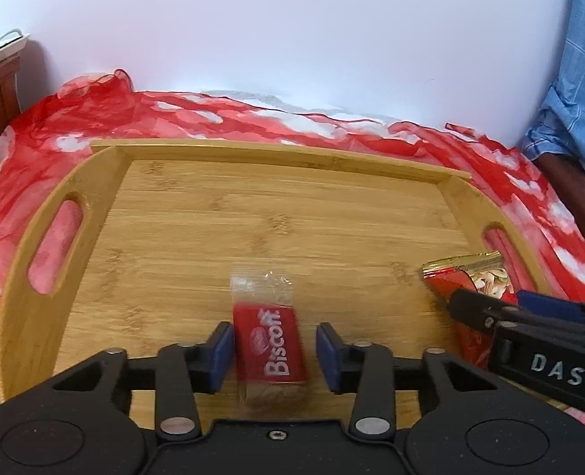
<question>Does the gap between the lens and the bamboo tray at (234, 217) exceed 5 inches? True or false? (Use "can't see it" if it's out of view.)</question>
<answer>True</answer>
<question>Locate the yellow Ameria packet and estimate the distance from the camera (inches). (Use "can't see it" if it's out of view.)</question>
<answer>can't see it</answer>
